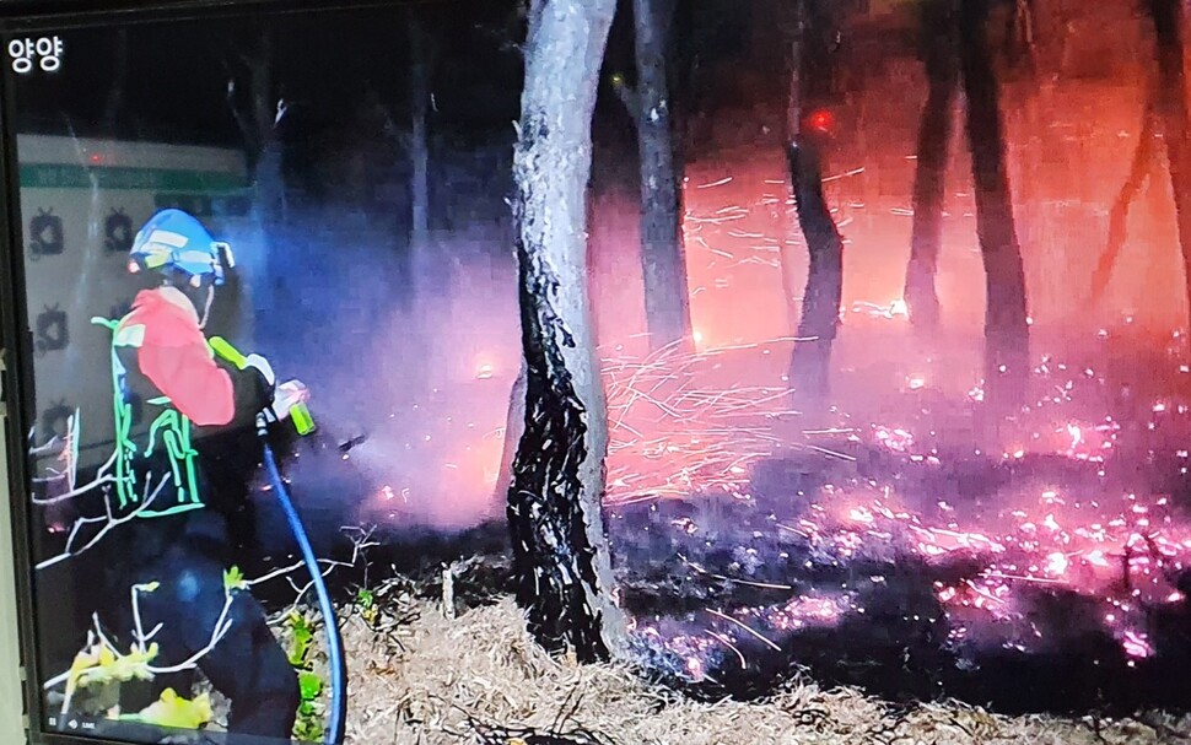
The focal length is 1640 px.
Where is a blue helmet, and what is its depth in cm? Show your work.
Pixel: (179, 248)
Edge pixels: (136, 237), (232, 262)
Size in the image = √((232 - 136)² + (262 - 237)²) = 99 px
Actual size ≈ 26.0 cm
Depth = focal length · actual size / size in the image = 1640 · 26.0 / 99 = 430.7 cm
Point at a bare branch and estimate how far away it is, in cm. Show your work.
Pixel: (106, 528)
Edge pixels: (34, 568), (172, 480)
Size in the image = √((172 - 34)² + (568 - 480)²) = 164 px
Actual size ≈ 44.1 cm
Depth = focal length · actual size / size in the image = 1640 · 44.1 / 164 = 441.0 cm
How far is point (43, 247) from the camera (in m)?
4.41
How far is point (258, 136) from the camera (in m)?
4.22
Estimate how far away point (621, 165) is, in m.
4.02
